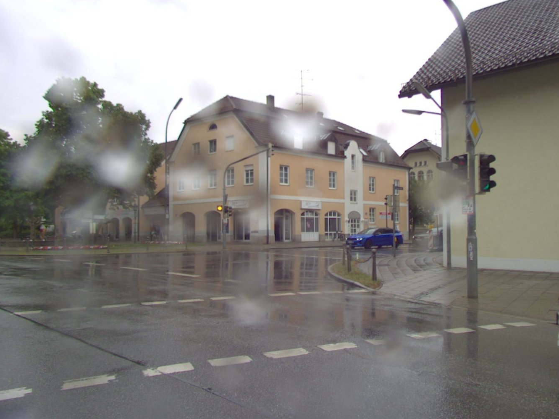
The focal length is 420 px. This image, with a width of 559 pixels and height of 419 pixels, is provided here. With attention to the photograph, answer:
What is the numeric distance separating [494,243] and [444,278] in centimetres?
259

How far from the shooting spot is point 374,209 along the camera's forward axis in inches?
1723

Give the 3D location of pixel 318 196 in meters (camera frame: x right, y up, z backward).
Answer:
(3.64, 1.15, -38.43)

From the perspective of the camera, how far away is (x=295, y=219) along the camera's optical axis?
3656 cm

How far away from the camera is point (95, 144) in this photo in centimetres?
3351

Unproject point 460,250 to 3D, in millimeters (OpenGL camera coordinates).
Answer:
(6098, -1330, -13912)

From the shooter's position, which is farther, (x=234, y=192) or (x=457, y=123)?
(x=234, y=192)

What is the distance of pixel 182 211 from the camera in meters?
40.9

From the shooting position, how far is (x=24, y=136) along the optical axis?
34630 millimetres

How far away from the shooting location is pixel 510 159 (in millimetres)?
12943

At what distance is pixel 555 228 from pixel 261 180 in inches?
969

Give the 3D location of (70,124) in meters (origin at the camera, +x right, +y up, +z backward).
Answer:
(-16.56, 6.60, -33.79)

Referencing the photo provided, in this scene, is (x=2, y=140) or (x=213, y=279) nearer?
(x=213, y=279)

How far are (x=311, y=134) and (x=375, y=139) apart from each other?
38.3ft

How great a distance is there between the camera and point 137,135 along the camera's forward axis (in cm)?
3497

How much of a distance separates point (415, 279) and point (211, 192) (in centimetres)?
2847

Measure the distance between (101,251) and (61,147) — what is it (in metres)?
8.59

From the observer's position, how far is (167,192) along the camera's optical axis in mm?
46815

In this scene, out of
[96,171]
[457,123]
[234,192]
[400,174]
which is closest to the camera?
[457,123]

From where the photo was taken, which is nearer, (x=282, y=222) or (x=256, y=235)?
(x=256, y=235)

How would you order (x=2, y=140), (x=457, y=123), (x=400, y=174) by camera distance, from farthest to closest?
(x=2, y=140) > (x=400, y=174) > (x=457, y=123)

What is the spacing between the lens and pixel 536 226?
488 inches

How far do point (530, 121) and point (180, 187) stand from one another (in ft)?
111
